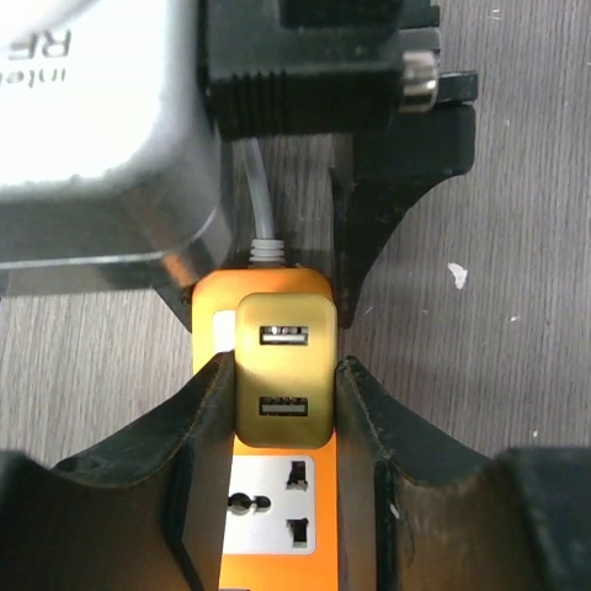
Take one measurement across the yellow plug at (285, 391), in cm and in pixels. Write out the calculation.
Physical size ≈ 3.9 cm
Endpoints: (285, 293), (285, 447)
Size in the image = 447 - 293 = 154 px
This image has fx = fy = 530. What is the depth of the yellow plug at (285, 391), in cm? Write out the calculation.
Depth = focal length * physical size / size in the image = 530 * 3.9 / 154 = 13.4 cm
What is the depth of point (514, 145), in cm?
20.9
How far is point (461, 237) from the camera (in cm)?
21.0
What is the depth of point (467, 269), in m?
0.209
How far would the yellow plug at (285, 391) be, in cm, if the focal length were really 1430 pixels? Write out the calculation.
Depth = focal length * physical size / size in the image = 1430 * 3.9 / 154 = 36.2 cm
